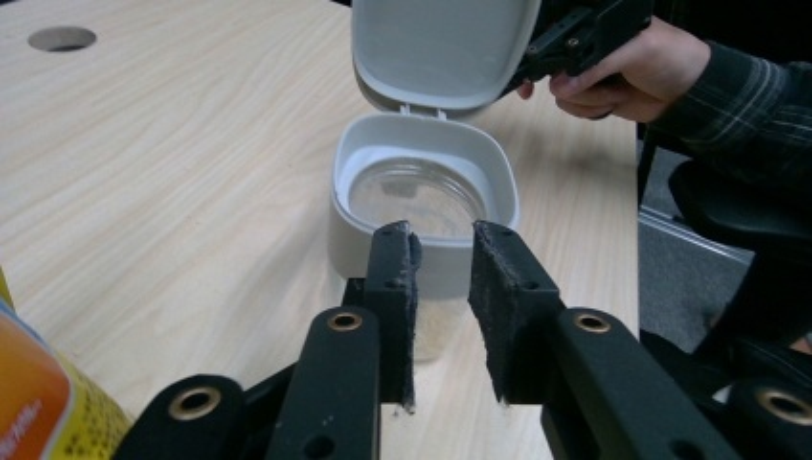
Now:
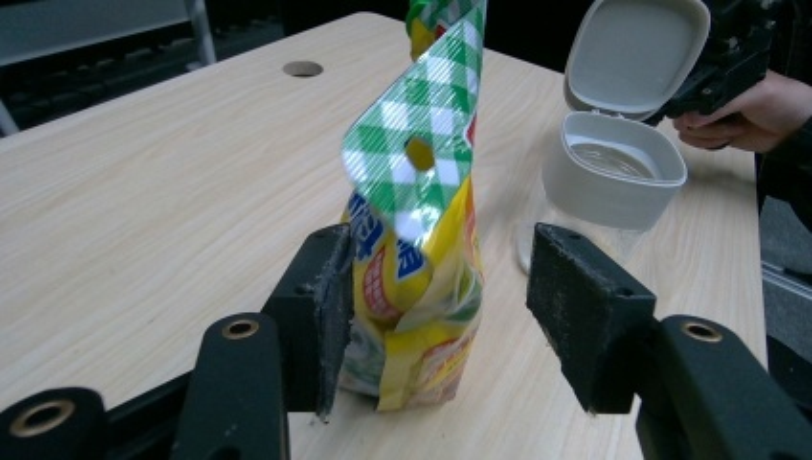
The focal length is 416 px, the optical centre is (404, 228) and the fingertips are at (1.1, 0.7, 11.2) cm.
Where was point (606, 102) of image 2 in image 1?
[419, 93]
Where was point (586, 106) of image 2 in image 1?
[391, 101]
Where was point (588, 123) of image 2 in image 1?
[394, 130]
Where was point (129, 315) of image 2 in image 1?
out of view
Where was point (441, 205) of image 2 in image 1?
out of view
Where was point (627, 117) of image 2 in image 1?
[449, 116]
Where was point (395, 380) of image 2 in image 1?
out of view
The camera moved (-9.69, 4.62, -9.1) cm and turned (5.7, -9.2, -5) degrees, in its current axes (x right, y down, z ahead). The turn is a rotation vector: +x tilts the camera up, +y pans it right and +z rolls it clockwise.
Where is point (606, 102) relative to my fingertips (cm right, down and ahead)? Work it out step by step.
Match in image 1: (419, 93)
Lens distortion: small
With the camera's turn undone = (419, 93) rotated by (-5.7, 9.2, 5) degrees = (495, 140)
Disparity in x = 495 − 606 = -111 px
Pixels from centre = 495 − 404 = 91 px
Depth = (focal length × move right − pixels from centre × move ahead) / disparity = (416 × (-9.69) − 91 × (-9.1)) / (-111) = (-4031.04 − (-828.1)) / (-111) = -3202.94 / (-111) = 28.9 cm
Right of the camera = (x − centre x) × depth / focal length = (606 − 404) × 28.9 / 416 = 14.0 cm
Down from the camera = (y − centre y) × depth / focal length = (102 − 228) × 28.9 / 416 = -8.8 cm
From the fingertips = (right, down, depth) − fingertips = (14.0, -8.8, 28.9) − (1.1, 0.7, 11.2) = (12.9, -9.5, 17.7) cm
Between the fingers? no
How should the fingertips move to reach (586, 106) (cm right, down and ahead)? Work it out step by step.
Match in image 1: (391, 101)
Lens distortion: small
With the camera's turn undone = (391, 101) rotated by (-5.7, 9.2, 5) degrees = (467, 146)
Disparity in x = 467 − 586 = -119 px
Pixels from centre = 467 − 404 = 63 px
Depth = (focal length × move right − pixels from centre × move ahead) / disparity = (416 × (-9.69) − 63 × (-9.1)) / (-119) = (-4031.04 − (-573.3)) / (-119) = -3457.74 / (-119) = 29.1 cm
Right of the camera ≈ 12.9 cm
Down from the camera ≈ -8.6 cm
From the fingertips = (right, down, depth) − fingertips = (12.9, -8.6, 29.1) − (1.1, 0.7, 11.2) = (11.8, -9.3, 17.9) cm
Between the fingers? no
